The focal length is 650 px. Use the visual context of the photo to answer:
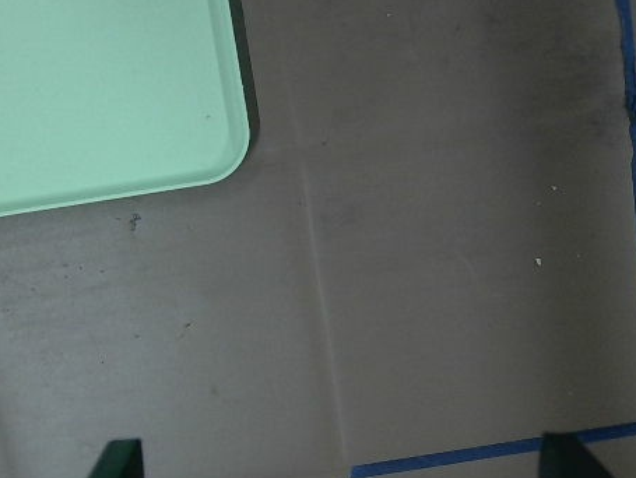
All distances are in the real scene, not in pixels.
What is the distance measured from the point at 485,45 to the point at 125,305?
307 millimetres

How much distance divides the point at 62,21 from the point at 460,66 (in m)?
0.269

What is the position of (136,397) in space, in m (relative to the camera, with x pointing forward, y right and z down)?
(0.464, -0.131, 0.114)

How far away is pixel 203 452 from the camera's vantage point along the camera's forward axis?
1.555 feet

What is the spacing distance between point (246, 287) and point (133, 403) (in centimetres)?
11.8

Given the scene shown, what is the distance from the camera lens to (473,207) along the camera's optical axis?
0.459m

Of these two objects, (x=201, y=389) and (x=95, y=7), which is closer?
(x=95, y=7)

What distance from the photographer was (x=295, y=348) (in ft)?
1.530

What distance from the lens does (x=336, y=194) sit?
45.1cm

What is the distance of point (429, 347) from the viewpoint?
0.473 metres

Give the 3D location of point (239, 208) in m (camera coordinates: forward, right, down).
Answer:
(0.448, -0.054, -0.021)

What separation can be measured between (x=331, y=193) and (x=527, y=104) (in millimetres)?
147

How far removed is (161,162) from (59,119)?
0.243 feet

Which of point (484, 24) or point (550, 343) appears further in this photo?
point (550, 343)

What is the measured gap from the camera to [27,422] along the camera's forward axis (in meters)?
0.462

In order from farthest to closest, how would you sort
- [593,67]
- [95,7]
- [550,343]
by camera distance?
[550,343], [593,67], [95,7]

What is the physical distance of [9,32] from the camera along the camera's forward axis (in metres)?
0.418

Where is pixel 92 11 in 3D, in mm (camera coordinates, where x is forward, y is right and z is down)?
(420, -149, -151)

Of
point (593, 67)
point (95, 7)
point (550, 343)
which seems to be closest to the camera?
point (95, 7)

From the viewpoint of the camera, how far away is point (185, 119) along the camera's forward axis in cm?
43.5

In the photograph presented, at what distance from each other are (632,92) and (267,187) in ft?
0.850

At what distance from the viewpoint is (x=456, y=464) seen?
0.488 metres

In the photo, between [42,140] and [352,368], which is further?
[352,368]
